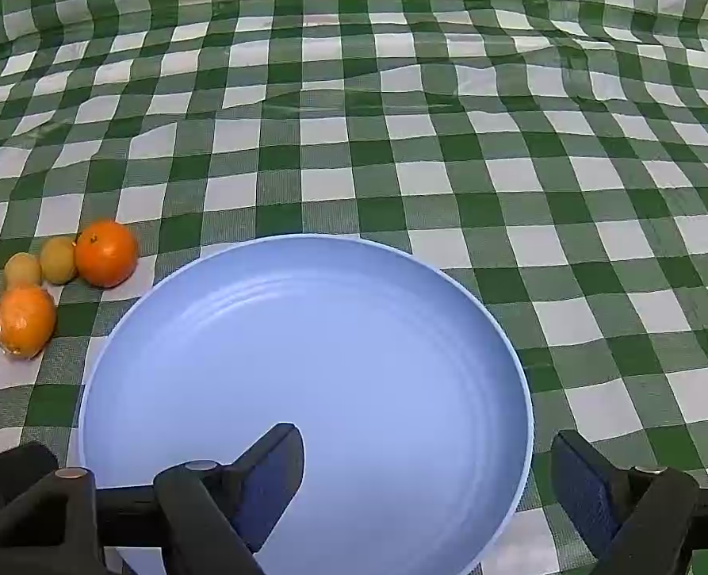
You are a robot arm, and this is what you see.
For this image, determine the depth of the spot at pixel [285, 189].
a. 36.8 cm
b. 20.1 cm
a
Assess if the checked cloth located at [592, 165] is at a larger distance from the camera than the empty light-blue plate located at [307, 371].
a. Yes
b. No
a
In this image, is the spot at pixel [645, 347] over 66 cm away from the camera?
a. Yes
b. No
b
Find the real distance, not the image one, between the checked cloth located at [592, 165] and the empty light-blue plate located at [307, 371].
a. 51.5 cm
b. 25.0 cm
b
